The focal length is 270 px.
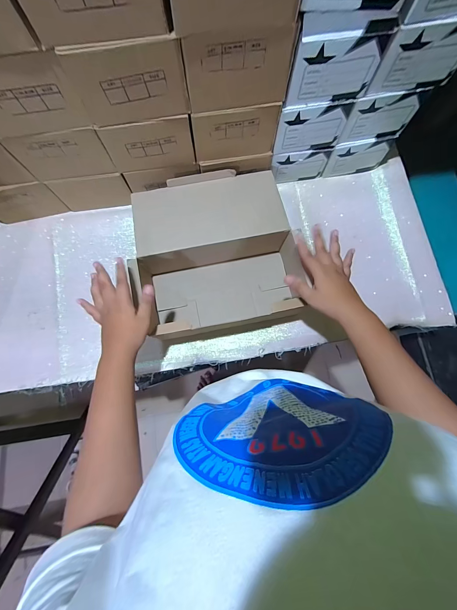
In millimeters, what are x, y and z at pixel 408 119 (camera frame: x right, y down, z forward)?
(318, -326, 472)

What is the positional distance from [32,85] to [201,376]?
3.582 ft

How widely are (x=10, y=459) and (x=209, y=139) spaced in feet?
5.200

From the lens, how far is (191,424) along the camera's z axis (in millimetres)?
245

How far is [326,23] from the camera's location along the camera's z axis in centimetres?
32.2

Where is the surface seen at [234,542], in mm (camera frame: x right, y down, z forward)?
(3, 124, 140)

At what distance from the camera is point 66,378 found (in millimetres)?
503

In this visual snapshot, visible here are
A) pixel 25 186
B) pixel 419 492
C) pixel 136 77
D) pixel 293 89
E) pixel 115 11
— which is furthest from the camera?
pixel 25 186

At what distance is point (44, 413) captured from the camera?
4.410 feet

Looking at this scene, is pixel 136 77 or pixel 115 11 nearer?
pixel 115 11

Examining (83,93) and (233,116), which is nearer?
(83,93)

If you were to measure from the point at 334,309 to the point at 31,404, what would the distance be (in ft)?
5.042

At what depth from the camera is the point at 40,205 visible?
53.9 centimetres

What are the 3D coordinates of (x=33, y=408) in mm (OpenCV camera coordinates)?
(-963, 513, 1324)

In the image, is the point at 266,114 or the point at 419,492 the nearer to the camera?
the point at 419,492

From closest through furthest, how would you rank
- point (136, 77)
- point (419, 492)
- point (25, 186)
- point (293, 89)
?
point (419, 492) → point (136, 77) → point (293, 89) → point (25, 186)

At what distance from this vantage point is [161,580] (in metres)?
0.136

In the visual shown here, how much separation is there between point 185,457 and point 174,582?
0.069m

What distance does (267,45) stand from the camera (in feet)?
1.057

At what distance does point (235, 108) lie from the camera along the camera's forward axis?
1.321 feet

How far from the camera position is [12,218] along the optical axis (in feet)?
1.820

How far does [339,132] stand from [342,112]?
42 millimetres

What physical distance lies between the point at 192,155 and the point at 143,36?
0.183 metres
